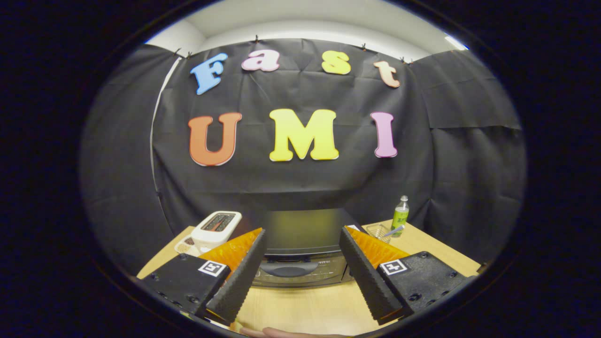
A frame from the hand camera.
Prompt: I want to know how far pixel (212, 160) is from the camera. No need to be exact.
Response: 65 cm

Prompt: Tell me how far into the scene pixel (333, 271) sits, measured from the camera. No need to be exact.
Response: 25 cm

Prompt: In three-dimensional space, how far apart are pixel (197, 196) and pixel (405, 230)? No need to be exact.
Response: 105 cm

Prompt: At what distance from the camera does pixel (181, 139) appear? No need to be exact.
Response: 61 cm

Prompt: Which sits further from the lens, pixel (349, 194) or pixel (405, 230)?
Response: pixel (349, 194)

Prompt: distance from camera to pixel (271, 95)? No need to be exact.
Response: 68 cm

